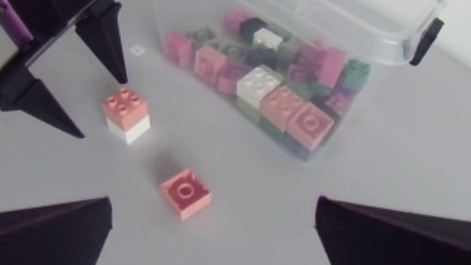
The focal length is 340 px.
| width (the small pink square duplo brick at column 187, row 195) | 3.3 centimetres |
| the small pink square duplo brick at column 187, row 195 camera depth | 28.2 centimetres |
